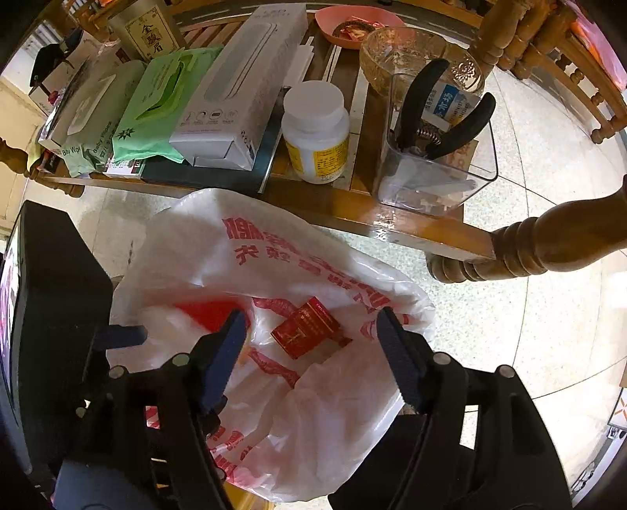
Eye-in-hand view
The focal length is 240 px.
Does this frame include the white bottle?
Yes.
